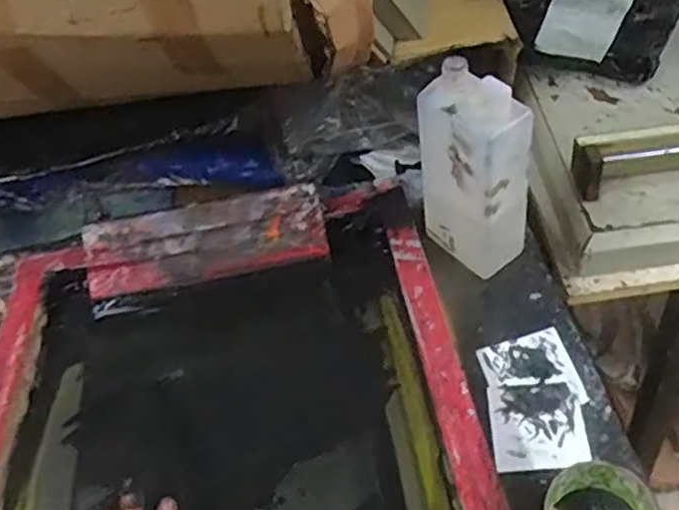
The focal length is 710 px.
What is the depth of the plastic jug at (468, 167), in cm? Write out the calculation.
Opposite edges: (465, 60), (465, 267)
Real span ≈ 19.9 cm
Apparent span = 267 - 60 = 207 px
Distance = focal length × real span / apparent span = 710 × 19.9 / 207 = 68.3 cm
